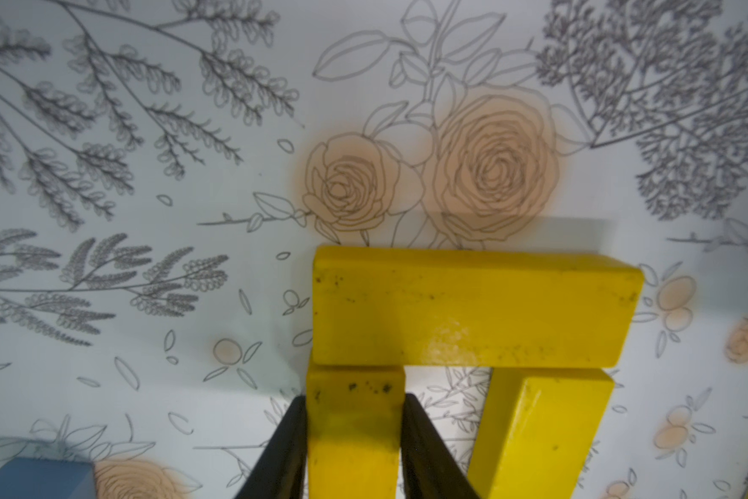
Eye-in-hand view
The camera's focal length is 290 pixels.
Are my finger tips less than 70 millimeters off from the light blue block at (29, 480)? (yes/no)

no

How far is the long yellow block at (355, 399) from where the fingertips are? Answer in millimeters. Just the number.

13

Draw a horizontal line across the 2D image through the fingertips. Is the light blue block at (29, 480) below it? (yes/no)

yes

